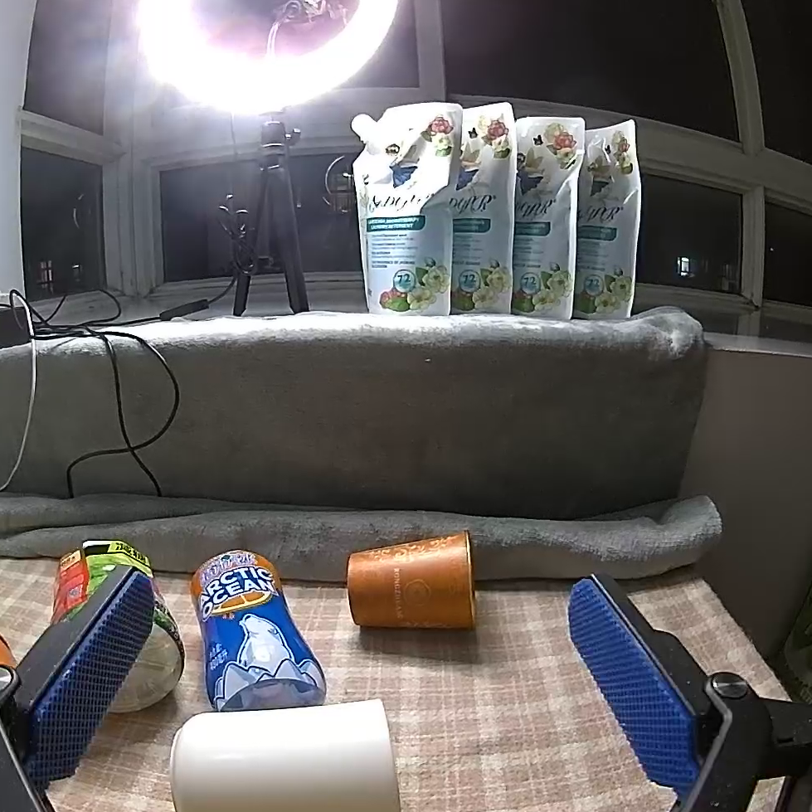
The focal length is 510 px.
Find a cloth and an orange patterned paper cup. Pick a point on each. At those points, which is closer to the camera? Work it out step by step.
Cloth: pixel (310, 543), depth ≈ 40.0 cm
Orange patterned paper cup: pixel (416, 585), depth ≈ 32.1 cm
Depths: 32.1 < 40.0
Closer: orange patterned paper cup
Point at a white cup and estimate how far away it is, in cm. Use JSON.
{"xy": [305, 775], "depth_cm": 17.2}
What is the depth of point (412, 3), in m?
0.883
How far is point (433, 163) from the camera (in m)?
0.446
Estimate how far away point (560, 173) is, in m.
0.448
